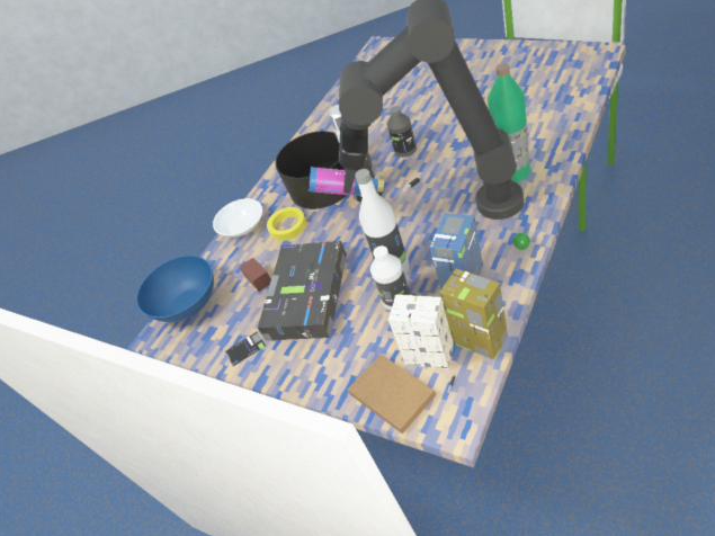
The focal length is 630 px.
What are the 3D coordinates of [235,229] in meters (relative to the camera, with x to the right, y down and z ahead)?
(-0.335, -0.107, 1.753)

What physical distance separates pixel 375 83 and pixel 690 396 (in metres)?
1.297

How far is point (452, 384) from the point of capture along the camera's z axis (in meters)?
1.248

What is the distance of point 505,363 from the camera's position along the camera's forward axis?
4.117 feet

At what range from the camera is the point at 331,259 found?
1.507 metres

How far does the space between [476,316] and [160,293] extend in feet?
2.809

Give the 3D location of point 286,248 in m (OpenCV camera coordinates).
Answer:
(-0.176, -0.049, 1.575)

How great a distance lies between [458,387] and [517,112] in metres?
0.657

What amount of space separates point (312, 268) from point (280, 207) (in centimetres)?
33.4

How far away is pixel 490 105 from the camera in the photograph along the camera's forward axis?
57.06 inches

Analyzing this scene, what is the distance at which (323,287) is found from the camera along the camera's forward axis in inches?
57.19

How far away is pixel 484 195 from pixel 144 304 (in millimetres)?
884

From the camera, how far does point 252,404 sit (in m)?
0.708

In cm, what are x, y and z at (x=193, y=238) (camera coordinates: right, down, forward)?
(-73.1, -13.3, 283.8)

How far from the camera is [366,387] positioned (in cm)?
128.0

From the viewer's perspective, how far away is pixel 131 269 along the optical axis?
280.4 centimetres

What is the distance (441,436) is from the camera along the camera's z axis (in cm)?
118.9

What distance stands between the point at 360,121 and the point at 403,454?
1069 millimetres
